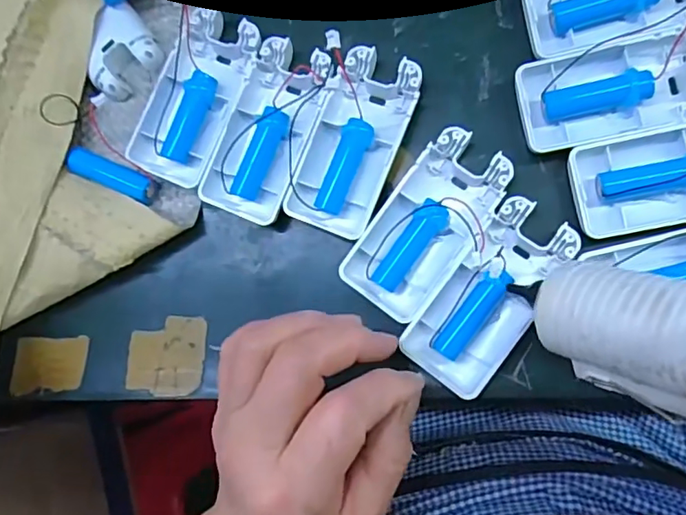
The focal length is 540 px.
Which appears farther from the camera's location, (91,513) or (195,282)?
(91,513)

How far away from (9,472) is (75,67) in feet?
1.06

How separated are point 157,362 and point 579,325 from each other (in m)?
0.21

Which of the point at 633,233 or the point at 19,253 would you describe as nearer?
the point at 633,233

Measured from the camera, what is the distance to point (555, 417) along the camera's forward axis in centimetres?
33.4

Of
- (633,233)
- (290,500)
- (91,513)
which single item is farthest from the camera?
(91,513)

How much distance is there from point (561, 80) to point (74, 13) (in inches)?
10.16

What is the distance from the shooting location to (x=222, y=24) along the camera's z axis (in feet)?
0.98

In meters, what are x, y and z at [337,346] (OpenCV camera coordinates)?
(-0.002, 0.035, 0.215)

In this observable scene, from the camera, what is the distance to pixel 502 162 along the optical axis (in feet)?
0.84

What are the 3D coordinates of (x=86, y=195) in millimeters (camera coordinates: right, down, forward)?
(-137, -33, 295)

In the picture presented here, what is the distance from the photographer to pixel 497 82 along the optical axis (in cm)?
27.1

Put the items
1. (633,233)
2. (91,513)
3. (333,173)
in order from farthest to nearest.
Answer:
1. (91,513)
2. (333,173)
3. (633,233)

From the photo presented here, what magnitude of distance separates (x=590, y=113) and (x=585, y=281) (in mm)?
101

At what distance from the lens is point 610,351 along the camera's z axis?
7.43 inches

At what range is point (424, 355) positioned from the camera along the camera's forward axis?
0.26m

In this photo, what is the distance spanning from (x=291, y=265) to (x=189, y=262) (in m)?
0.06

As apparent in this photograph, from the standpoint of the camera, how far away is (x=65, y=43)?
298 millimetres

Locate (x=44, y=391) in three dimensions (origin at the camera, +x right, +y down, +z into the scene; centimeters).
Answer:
(-16.3, 7.3, 30.4)

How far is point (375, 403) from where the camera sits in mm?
208

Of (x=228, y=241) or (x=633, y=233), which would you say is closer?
(x=633, y=233)

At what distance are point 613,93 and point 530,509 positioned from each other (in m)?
0.21

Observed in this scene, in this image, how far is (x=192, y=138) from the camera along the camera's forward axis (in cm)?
29.3
